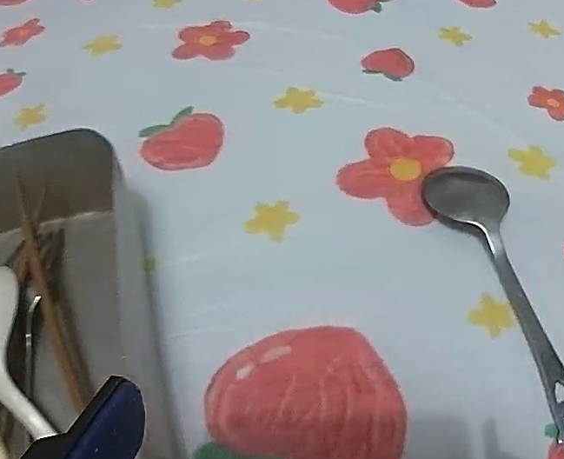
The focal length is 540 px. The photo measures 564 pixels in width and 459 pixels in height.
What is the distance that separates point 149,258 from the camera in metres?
0.249

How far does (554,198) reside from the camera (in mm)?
255

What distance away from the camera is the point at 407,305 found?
0.735 ft

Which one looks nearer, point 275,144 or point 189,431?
point 189,431

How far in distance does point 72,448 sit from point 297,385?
13.0cm

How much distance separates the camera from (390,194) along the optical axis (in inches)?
10.38

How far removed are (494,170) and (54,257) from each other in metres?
0.231

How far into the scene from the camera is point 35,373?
0.212 m

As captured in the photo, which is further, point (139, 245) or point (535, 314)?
point (139, 245)

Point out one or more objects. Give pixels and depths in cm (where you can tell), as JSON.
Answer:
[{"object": "steel tray", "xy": [126, 194]}, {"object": "long spoon", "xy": [500, 263], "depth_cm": 22.9}]

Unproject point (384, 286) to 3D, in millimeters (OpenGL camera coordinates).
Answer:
(45, -25, -231)

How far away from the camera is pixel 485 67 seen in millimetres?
331

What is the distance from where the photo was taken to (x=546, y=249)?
0.236 m

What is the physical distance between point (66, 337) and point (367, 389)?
133mm

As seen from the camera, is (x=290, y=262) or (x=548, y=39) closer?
(x=290, y=262)

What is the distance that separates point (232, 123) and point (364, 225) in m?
0.105

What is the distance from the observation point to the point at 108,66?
0.355 m

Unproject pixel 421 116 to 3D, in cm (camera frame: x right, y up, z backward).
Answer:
(8.0, 6.7, -30.1)
